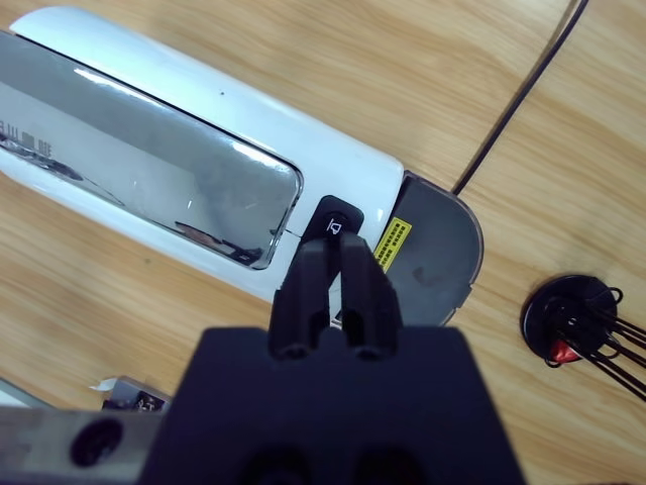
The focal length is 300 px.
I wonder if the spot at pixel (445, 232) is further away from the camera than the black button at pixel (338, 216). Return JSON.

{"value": true}

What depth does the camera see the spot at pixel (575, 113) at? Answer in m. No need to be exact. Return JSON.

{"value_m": 0.31}

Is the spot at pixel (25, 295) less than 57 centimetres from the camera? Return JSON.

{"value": true}

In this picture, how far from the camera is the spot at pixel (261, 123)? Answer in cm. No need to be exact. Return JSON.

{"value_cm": 13}

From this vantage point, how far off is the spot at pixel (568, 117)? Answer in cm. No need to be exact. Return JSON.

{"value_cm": 31}

